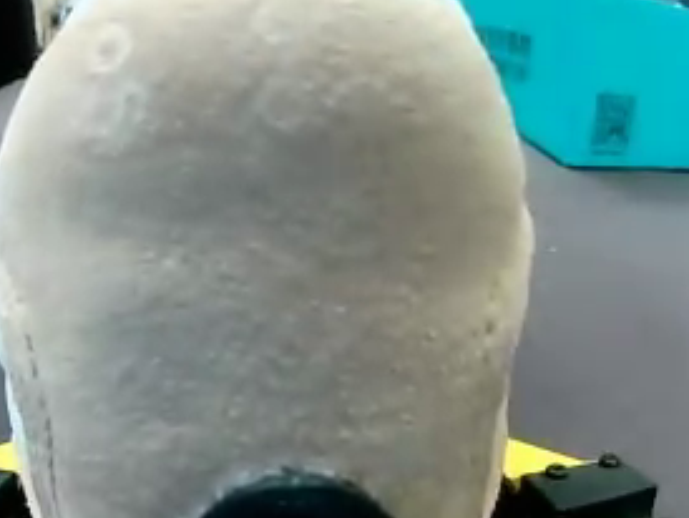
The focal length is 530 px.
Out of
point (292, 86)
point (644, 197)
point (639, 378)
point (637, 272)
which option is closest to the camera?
point (292, 86)

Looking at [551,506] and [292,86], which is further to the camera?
[551,506]

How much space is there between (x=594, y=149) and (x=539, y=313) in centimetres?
22.7

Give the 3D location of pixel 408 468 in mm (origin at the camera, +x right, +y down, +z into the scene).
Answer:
(8, 24, 57)

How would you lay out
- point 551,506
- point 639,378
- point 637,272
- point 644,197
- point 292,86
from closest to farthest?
point 292,86
point 551,506
point 639,378
point 637,272
point 644,197

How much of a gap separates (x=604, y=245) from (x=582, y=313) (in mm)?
76

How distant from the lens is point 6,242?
0.050 meters

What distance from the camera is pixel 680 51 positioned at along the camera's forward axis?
34.7 cm

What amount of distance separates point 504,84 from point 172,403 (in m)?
0.484

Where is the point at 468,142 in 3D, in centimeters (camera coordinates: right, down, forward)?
(1.3, -1.2, 5.3)

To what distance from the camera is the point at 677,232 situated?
287 mm

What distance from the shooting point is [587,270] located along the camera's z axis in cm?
24.2

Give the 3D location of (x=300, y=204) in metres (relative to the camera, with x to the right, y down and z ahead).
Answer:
(-0.004, -0.005, 0.049)

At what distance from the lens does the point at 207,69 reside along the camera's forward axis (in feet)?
0.149

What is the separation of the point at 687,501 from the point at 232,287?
0.153 metres

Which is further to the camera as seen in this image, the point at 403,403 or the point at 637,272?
the point at 637,272

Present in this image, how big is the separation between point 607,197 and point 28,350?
14.13 inches

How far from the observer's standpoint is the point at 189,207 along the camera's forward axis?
47 mm

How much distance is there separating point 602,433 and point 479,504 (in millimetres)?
108

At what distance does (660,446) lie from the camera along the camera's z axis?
14.3 centimetres

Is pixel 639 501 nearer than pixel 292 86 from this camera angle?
No

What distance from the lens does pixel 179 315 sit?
48mm

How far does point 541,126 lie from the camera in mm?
410
